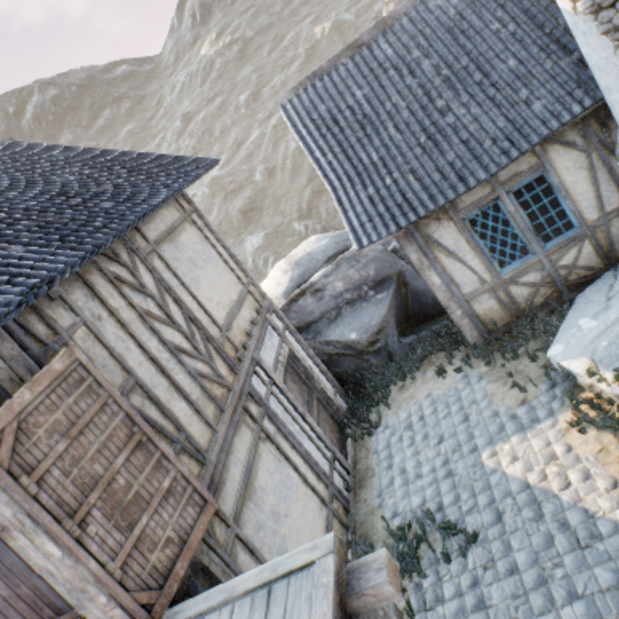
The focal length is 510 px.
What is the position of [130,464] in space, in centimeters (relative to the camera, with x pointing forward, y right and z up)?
(489, -164, -137)

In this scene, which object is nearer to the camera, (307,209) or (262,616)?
(262,616)

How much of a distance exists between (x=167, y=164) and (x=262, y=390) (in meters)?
4.66

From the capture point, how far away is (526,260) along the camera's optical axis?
9.35 m

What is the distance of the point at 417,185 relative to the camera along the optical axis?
28.5 feet

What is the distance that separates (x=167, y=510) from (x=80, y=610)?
95 centimetres

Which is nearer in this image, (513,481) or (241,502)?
(241,502)

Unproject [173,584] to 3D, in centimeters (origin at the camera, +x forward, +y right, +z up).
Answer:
(486, -119, -235)

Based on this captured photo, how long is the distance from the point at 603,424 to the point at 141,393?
588 centimetres

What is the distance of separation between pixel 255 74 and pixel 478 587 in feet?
231

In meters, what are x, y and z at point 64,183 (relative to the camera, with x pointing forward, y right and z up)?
(7.74, -3.85, 2.00)

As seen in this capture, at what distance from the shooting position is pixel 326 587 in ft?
12.6

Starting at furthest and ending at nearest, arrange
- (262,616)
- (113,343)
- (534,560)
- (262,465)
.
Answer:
(262,465), (534,560), (113,343), (262,616)

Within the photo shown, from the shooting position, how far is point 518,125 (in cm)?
817

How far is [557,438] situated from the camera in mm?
7595

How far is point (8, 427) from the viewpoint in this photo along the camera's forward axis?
4161 millimetres

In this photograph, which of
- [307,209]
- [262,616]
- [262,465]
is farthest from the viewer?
[307,209]

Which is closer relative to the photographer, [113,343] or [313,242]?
[113,343]

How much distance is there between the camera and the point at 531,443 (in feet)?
25.6

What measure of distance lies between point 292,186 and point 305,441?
35914 mm

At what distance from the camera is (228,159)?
54309mm

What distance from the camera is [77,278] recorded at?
594 centimetres

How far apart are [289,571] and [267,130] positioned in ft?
174
